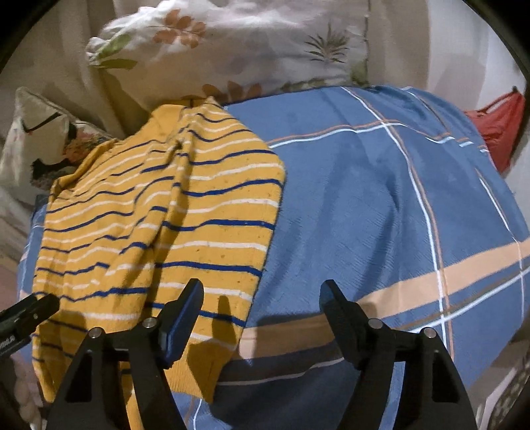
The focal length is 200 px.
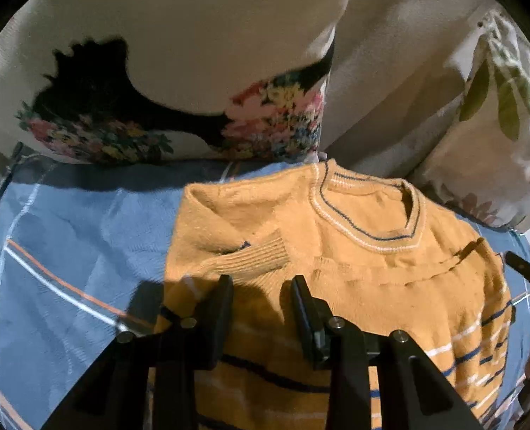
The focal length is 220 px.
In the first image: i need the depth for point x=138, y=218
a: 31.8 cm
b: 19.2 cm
b
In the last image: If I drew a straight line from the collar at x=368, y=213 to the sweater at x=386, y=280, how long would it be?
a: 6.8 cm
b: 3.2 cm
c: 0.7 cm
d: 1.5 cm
a
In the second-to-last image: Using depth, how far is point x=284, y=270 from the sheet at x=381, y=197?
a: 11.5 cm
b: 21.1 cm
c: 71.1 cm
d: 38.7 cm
a
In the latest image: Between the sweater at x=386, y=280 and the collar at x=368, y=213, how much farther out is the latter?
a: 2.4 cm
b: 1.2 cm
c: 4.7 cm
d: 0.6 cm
c
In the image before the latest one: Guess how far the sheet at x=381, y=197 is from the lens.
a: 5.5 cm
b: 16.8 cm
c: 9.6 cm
b
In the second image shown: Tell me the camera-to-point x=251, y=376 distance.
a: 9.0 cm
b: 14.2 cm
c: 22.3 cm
a
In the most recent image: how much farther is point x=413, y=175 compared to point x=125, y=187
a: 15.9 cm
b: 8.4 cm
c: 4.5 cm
b
